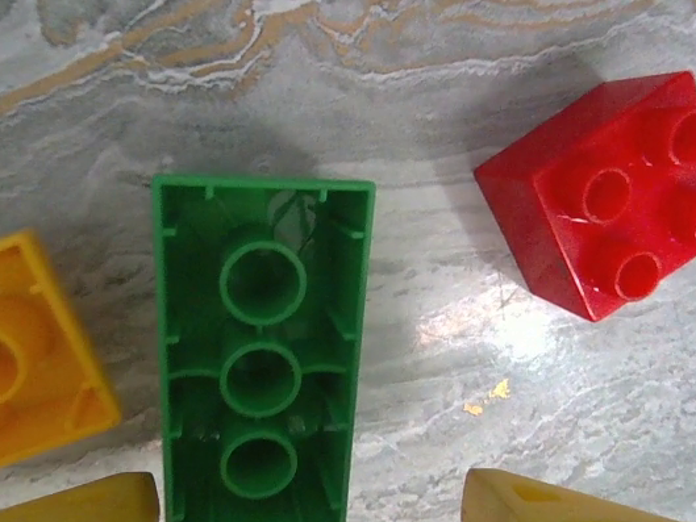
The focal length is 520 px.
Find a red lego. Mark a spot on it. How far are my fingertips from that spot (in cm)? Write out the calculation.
Where the fingertips would meet: at (308, 499), depth ~ 9.3 cm
Red lego: at (600, 199), depth ~ 8.6 cm
Ahead = object depth - fingertip depth = 8.6 - 9.3 = -0.7 cm
Right of the fingertips ~ 4.9 cm
Down from the fingertips ~ -5.3 cm
Distance = sqrt(ahead**2 + right**2 + down**2) = sqrt((-0.7)**2 + 4.9**2 + (-5.3)**2) = 7.3 cm
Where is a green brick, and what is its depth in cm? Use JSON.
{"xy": [263, 258], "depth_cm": 9.1}
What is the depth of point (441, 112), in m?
0.096
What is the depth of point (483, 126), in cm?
9.8
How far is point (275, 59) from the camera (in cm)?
8.8
